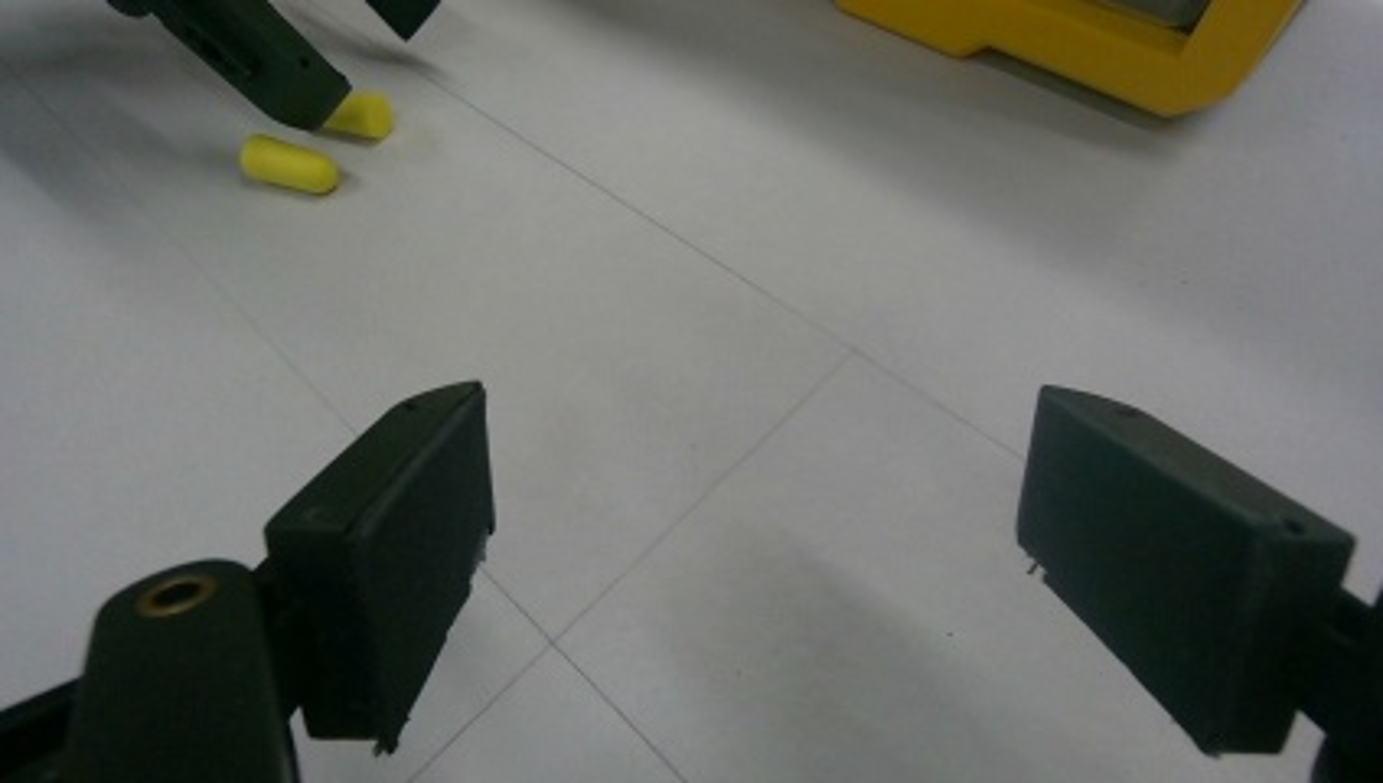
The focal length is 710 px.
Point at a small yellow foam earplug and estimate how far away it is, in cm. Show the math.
Location: (282, 164)
Endpoints: (244, 154), (339, 177)
Apparent size = √((339 - 244)² + (177 - 154)²) = 98 px
Physical size ≈ 2.6 cm
Depth = focal length · physical size / apparent size = 710 · 2.6 / 98 = 18.8 cm
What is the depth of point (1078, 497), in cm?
8.7
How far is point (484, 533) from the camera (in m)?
0.094
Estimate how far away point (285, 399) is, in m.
0.159
